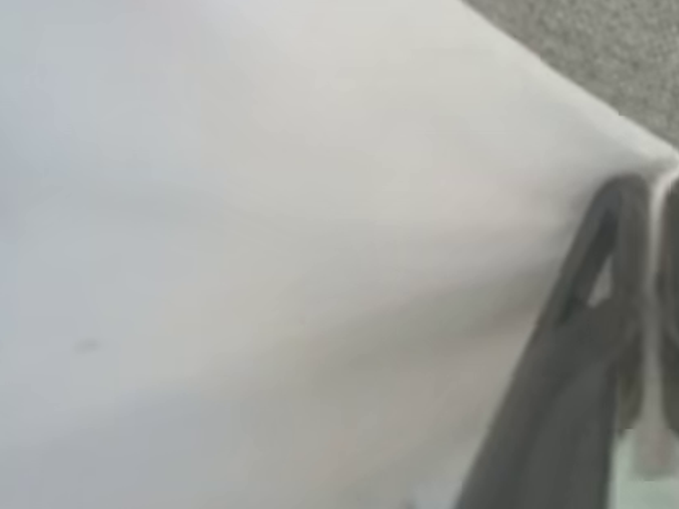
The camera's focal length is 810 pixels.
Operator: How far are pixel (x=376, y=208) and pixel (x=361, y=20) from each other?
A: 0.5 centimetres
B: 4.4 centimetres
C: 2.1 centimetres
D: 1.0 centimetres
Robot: C: 2.1 centimetres
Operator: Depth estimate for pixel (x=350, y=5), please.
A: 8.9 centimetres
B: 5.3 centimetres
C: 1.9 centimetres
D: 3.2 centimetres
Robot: A: 8.9 centimetres
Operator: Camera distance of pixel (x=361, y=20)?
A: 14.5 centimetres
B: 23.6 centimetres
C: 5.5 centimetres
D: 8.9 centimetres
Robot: D: 8.9 centimetres
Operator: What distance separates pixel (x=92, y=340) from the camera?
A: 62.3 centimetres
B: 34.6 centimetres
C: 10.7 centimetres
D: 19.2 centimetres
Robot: C: 10.7 centimetres
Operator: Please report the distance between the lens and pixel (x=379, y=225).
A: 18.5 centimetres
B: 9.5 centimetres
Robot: B: 9.5 centimetres
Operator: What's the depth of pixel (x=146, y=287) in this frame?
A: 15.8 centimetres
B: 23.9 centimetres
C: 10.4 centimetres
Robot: C: 10.4 centimetres
